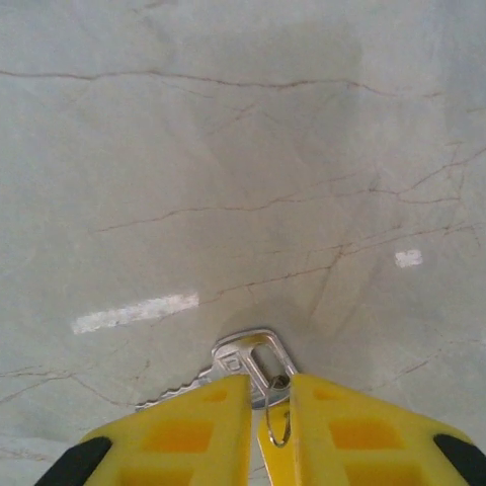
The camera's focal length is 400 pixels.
**Question:** Check whether the silver key sits less than 3 cm away from the jaw tips. Write 1 for yes and 0 for no.
**Answer:** 1

